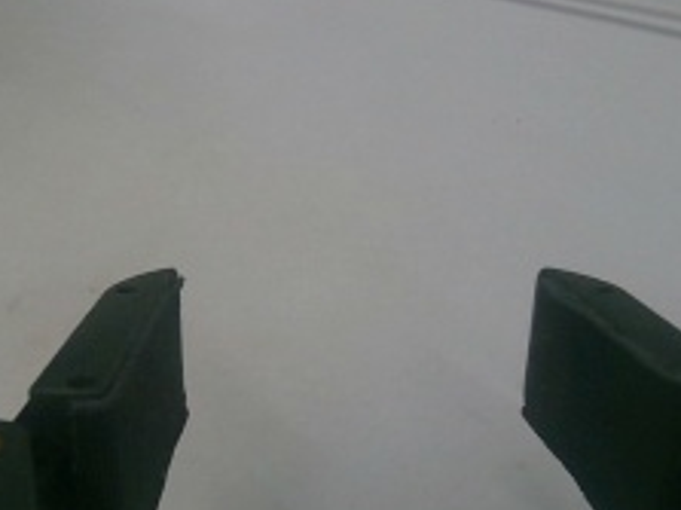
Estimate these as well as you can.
Let me know the depth of the spot at <7, 453>.
=> 6.2cm
Let me know the depth of the spot at <480, 233>.
=> 21.0cm
Let me know the depth of the spot at <306, 282>.
=> 19.4cm
Let me know the depth of the spot at <215, 47>.
=> 29.8cm
